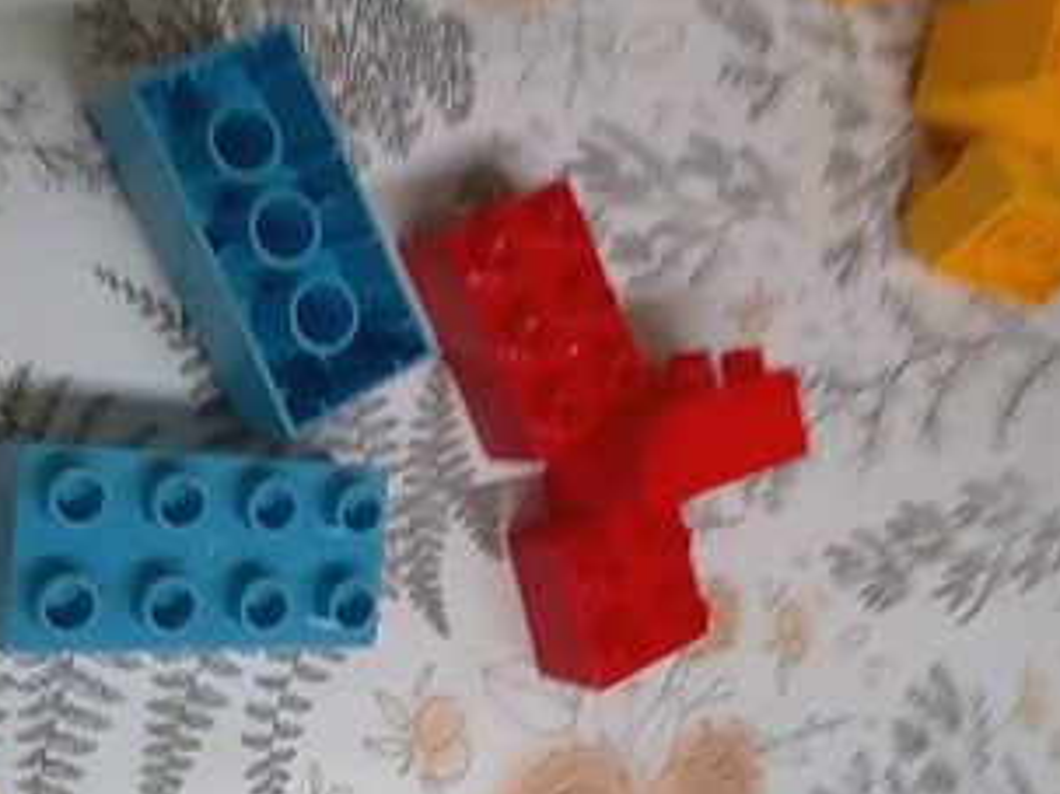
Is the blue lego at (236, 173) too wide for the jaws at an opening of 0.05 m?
no
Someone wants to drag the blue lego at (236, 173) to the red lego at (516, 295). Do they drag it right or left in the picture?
right
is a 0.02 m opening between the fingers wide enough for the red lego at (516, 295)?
no
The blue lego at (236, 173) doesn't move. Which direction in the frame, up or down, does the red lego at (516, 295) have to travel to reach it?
up
